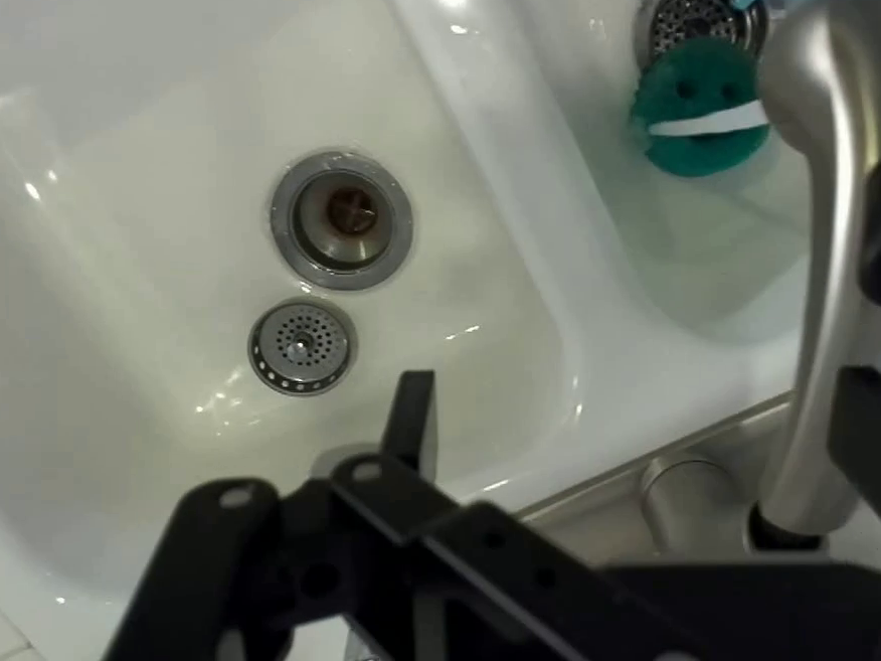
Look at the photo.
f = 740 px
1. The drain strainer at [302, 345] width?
8.2 cm.
